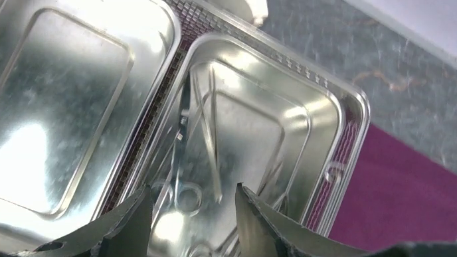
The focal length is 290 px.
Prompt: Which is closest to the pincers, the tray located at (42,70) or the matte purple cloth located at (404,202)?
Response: The tray.

